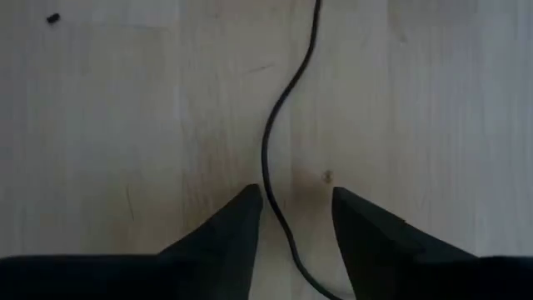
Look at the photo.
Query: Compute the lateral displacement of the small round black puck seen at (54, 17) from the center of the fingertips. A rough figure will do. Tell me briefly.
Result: It comes to 85 mm to the left.
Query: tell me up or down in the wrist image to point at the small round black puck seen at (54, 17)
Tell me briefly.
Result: That's a move up.
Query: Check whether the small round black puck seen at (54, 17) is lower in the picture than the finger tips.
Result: No.
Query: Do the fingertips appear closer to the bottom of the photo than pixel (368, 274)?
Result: No.
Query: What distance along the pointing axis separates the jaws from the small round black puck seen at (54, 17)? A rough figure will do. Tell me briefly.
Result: 8 mm.
